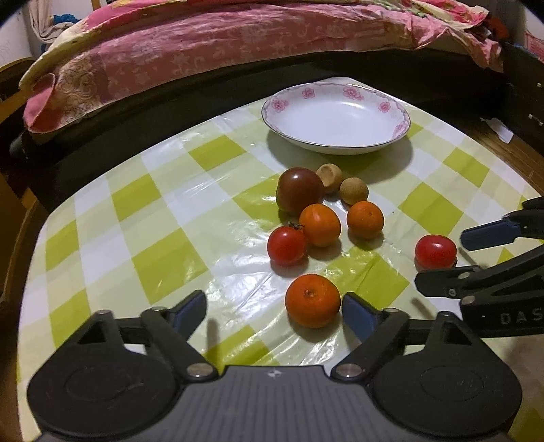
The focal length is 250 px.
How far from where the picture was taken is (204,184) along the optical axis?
0.257 m

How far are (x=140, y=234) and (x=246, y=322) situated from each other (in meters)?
0.137

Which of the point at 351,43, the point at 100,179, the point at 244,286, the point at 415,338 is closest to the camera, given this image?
the point at 415,338

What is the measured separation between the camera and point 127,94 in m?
0.271

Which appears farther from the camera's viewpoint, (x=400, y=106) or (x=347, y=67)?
(x=347, y=67)

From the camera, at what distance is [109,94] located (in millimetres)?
259

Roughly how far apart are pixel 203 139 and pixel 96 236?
183 millimetres

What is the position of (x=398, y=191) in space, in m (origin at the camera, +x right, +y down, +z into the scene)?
(0.124, -0.044, 0.228)

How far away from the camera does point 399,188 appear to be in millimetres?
229

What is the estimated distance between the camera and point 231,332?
160mm

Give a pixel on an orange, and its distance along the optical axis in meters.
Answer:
[312, 301], 0.144 meters

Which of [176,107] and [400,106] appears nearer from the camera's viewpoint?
[400,106]

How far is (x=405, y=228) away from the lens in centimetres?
20.0

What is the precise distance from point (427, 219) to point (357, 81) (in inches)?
12.83

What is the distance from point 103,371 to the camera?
0.162ft

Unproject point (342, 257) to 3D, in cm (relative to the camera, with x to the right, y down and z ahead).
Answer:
(5.3, 1.7, 19.1)

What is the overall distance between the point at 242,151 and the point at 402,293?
22.8 cm

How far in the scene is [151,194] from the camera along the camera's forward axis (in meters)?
0.254
